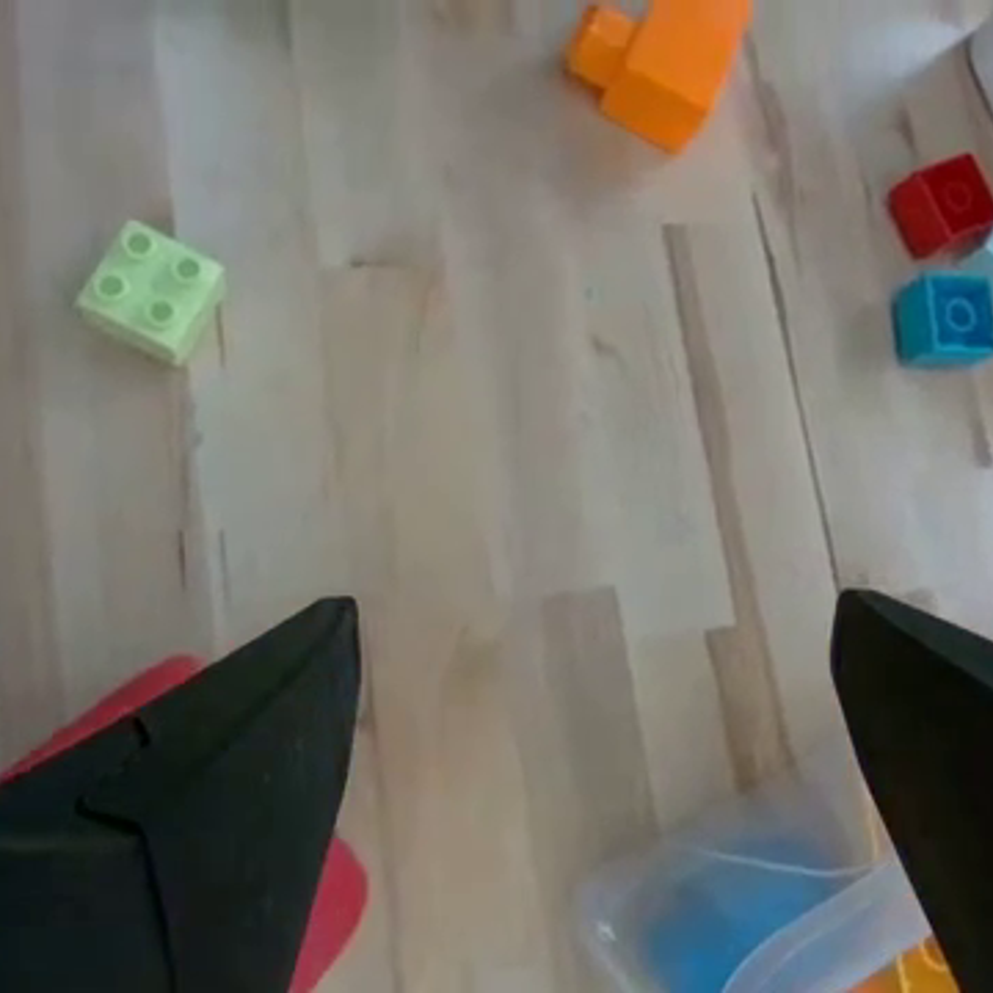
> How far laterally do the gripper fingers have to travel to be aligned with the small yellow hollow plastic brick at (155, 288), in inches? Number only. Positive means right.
-5.0
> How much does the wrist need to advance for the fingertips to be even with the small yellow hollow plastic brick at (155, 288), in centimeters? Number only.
18.1
